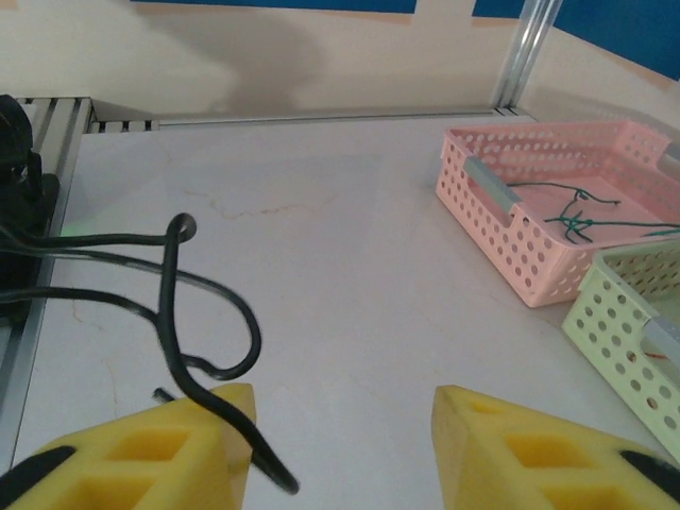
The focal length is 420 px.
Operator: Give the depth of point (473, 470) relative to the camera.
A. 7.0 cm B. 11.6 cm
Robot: A
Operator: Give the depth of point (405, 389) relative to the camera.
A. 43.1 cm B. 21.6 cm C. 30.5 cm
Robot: C
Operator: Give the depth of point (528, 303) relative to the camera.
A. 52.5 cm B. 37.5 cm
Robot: B
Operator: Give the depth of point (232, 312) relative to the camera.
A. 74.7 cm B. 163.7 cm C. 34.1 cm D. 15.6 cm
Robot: C
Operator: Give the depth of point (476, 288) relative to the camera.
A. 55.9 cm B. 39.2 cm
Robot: B
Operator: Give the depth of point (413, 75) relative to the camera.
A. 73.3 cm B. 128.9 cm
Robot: A
